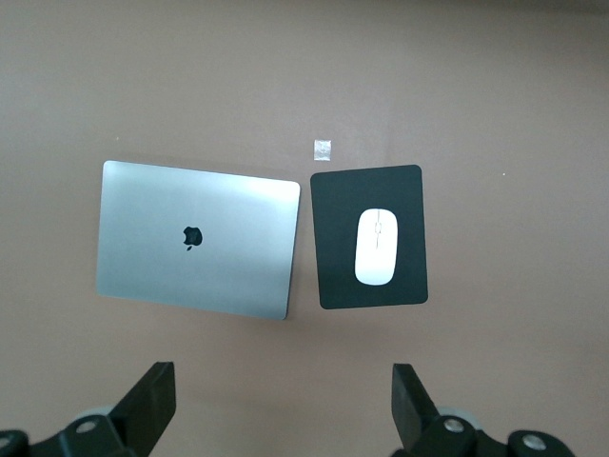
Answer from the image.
**Estimate how far the shut silver laptop at column 195, row 238 lies from the small tape scrap at column 324, row 149 in the physical scene.**
23.5 cm

**distance camera the white oval mouse at column 377, row 248**
55.1 cm

**What's the camera's distance to the surface at column 122, row 84?**
55.5 cm

**Work out how far the shut silver laptop at column 195, row 238 is from the camera's viewpoint.**
55.9 cm

**The surface at column 285, row 327 — depth?**
57.4 cm

**Give me the depth of the surface at column 180, row 407.**
59.9 cm

**Please determine how far apart the white oval mouse at column 377, row 248 and the surface at column 535, row 208 are.**
23.5 cm

